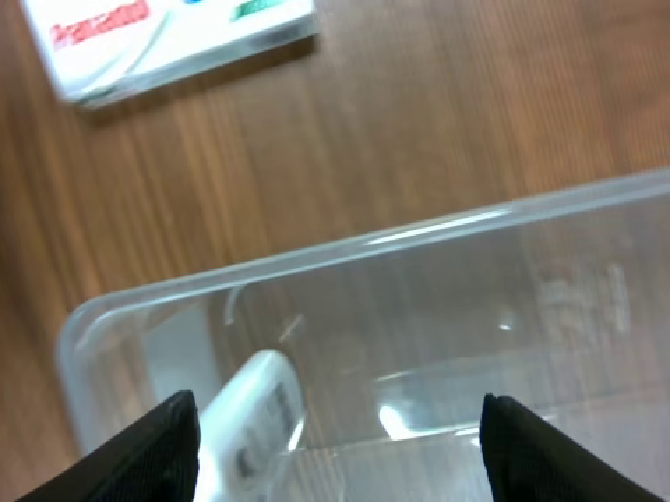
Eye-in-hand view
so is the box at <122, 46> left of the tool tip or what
yes

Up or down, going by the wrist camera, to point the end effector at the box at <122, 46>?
up

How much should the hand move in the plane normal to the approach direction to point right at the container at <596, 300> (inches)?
4.9 in to the right, then 1.9 in down

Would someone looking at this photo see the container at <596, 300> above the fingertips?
yes

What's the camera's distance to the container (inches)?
approx. 9.0 in

